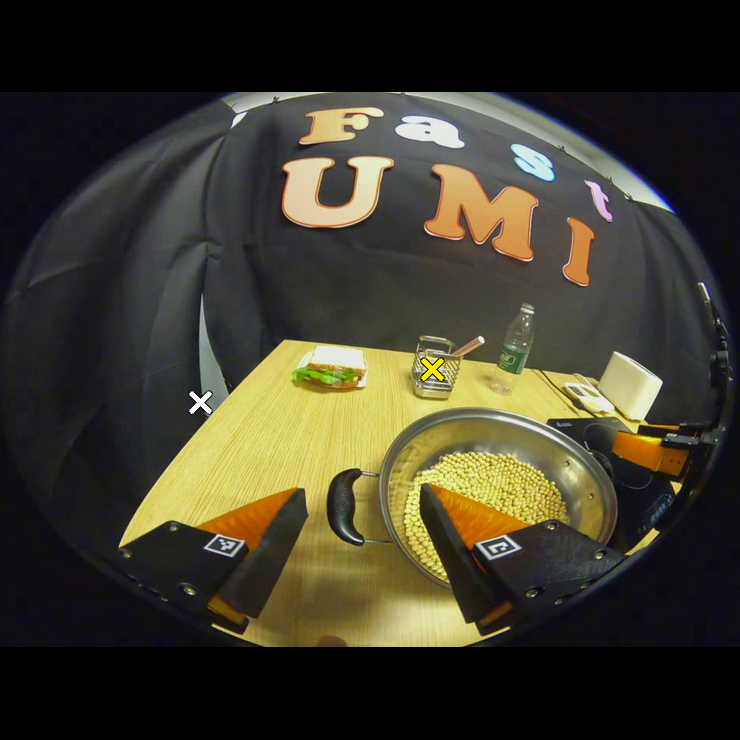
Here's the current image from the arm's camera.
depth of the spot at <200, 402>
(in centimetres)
~58.6 cm.

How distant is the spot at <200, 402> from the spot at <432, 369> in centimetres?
~62.9 cm.

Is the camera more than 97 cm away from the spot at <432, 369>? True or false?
False.

